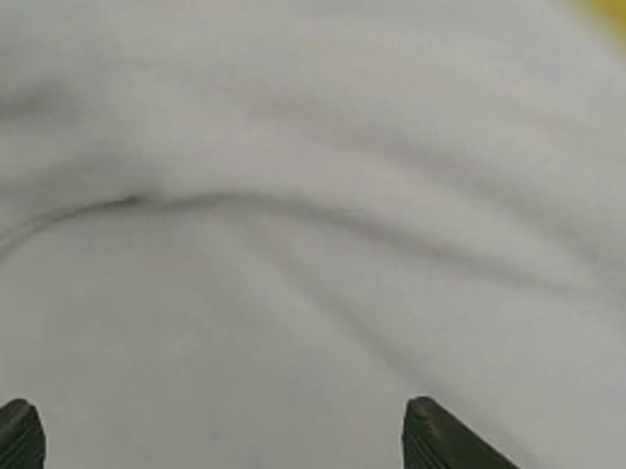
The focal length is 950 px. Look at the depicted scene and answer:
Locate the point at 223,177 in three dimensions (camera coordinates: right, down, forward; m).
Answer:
(-0.021, -0.013, 0.224)

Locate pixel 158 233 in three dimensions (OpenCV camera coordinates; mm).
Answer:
(-37, 0, 223)

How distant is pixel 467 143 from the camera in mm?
231

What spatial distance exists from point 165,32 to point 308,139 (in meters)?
0.04

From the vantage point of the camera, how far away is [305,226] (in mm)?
227

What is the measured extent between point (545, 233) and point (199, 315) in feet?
0.28

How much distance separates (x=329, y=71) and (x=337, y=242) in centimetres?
4.0

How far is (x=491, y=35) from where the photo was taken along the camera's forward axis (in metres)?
0.23

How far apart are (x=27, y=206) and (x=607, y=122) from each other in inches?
5.49

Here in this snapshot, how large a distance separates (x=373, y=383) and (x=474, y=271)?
3.6cm

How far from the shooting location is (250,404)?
0.742 feet

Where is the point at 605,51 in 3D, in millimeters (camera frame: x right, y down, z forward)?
(69, -43, 233)

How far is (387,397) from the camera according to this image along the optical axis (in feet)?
0.76

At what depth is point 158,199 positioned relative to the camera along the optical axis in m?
0.22

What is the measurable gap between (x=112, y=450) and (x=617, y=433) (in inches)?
4.88

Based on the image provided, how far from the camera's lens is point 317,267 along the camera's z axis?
22.7cm

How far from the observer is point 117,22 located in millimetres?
219

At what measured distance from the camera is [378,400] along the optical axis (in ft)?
0.75
